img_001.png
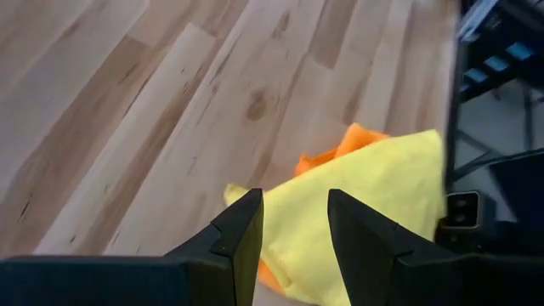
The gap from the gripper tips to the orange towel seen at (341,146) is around 203 mm.
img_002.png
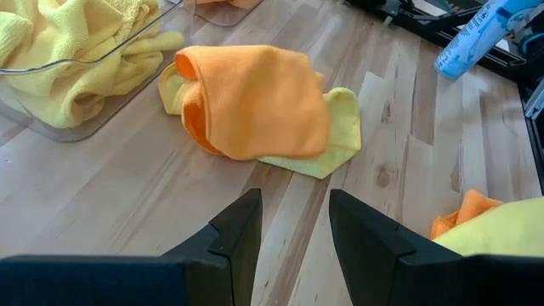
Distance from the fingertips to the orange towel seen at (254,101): 195 mm.
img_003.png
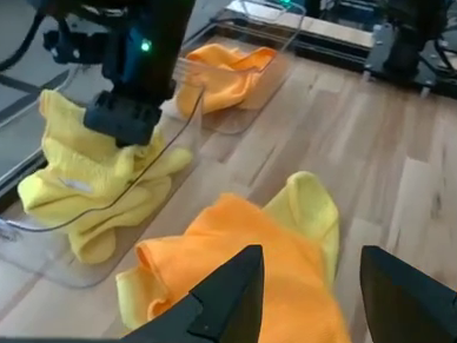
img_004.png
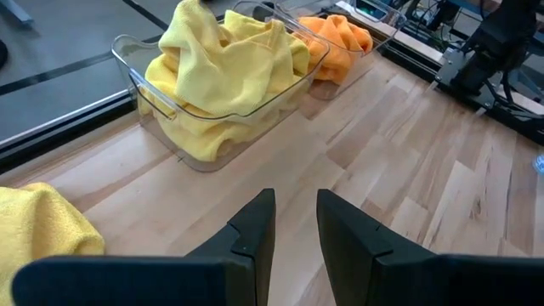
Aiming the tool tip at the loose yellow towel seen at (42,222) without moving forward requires 213 mm left and 81 mm down.
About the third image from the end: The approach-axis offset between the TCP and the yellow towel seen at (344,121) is 285 mm.
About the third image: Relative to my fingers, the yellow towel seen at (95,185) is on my left.
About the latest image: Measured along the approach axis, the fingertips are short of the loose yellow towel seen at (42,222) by 107 mm.
